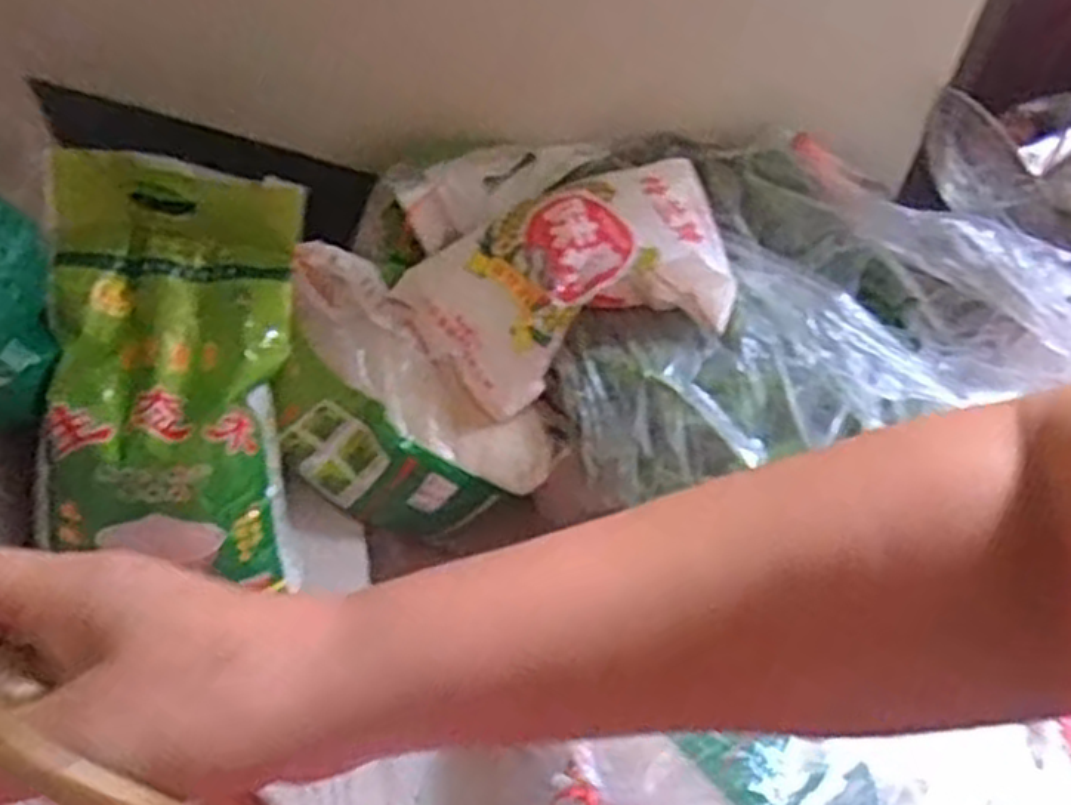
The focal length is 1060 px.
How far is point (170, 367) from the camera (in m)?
0.82
